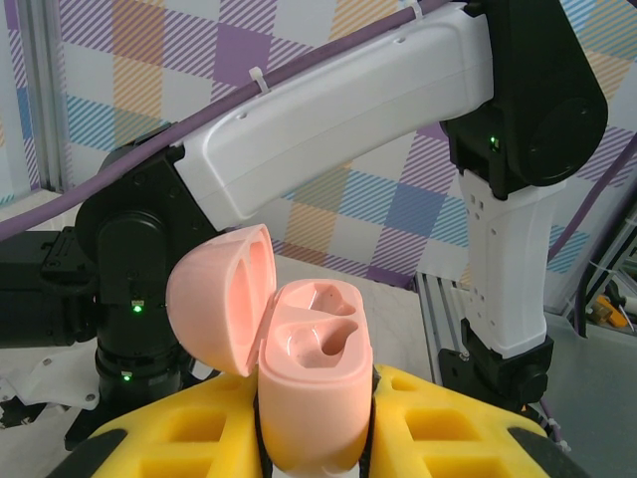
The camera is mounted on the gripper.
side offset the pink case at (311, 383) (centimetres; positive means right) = -0.1
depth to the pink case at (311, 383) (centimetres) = 6.0
